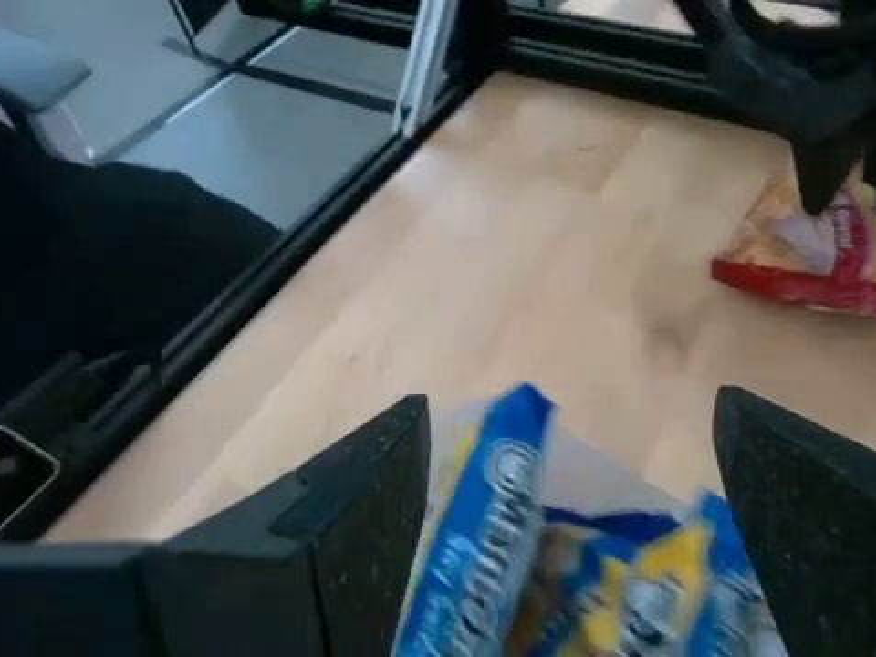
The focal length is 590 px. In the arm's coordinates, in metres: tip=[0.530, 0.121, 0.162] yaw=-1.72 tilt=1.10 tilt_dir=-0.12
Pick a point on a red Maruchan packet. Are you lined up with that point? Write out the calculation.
Red Maruchan packet: at (867, 261)
Where the gripper would land if lowered vertically: (567, 651)
Offset right in the image ~ 0.155 m
Offset up in the image ~ 0.155 m
Image right, in the arm's axes = (cos(yaw), sin(yaw)) = (cos(-1.72), sin(-1.72)) = (-0.149, -0.989)
Image up, in the arm's axes = (-sin(yaw), cos(yaw)) = (0.989, -0.149)
Move = offset right * image right + offset up * image up = 0.155 * (-0.149, -0.989) + 0.155 * (0.989, -0.149) = (0.130, -0.176) m
Target = tip + move = (0.530, 0.121) + (0.130, -0.176) = (0.660, -0.055) m
Length of the move = sqrt(0.130**2 + (-0.176)**2) = 0.219 m
Lined up (within 0.02 m)? 0.219 >= 0.02, so no
